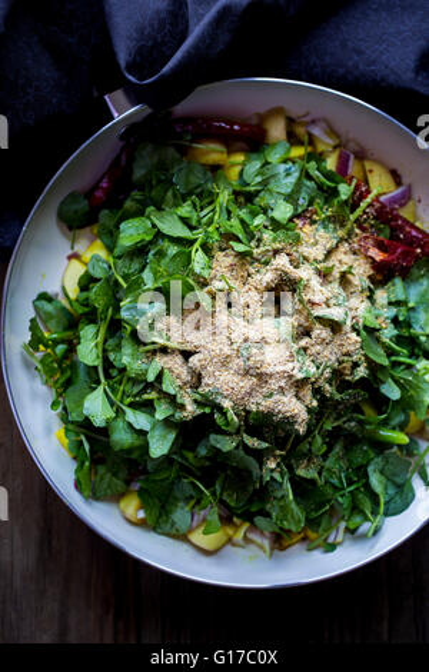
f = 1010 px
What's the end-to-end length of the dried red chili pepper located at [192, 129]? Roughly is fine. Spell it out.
Three inches
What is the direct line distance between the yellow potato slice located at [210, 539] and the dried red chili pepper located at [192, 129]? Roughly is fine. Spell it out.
Nine inches
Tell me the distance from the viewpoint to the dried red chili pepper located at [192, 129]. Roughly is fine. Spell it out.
Twenty-three inches
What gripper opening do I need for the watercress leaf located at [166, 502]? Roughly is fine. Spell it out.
One inch
